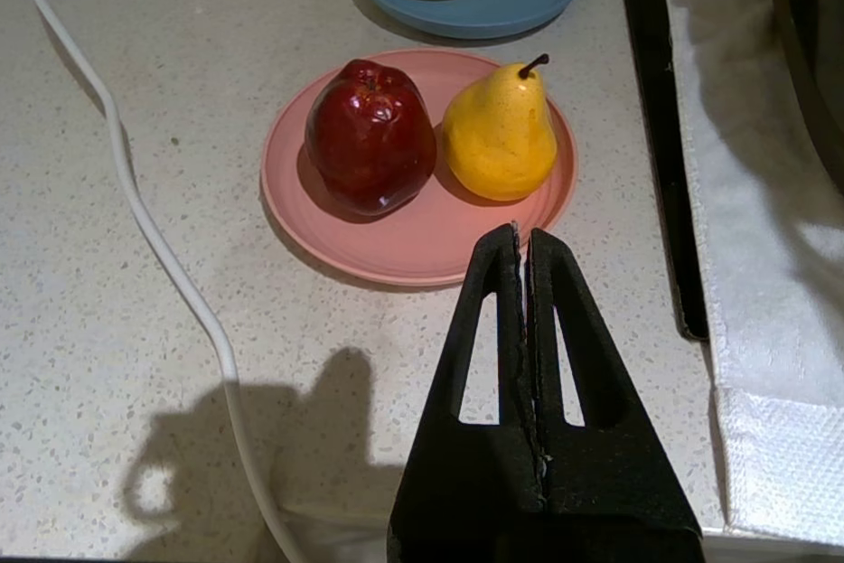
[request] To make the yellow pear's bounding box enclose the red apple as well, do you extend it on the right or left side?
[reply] Left.
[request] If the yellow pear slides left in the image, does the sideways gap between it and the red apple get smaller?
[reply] Yes.
